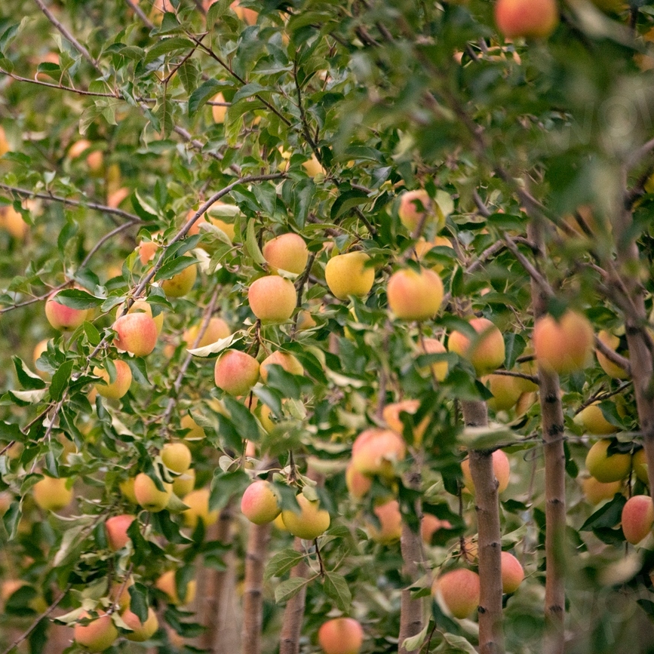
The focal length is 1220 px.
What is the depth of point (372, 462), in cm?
137.1
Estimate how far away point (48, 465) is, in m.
1.715
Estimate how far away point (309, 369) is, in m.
1.583
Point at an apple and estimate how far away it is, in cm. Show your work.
Pixel: (563, 342)
Endpoints: (533, 350), (594, 334)
Apparent size = sqrt((594 - 533)^2 + (350 - 334)^2) = 63 px
True size: about 7.4 cm
Distance from the camera = focal length * true size / apparent size = 1220 * 7.4 / 63 = 143.3 cm
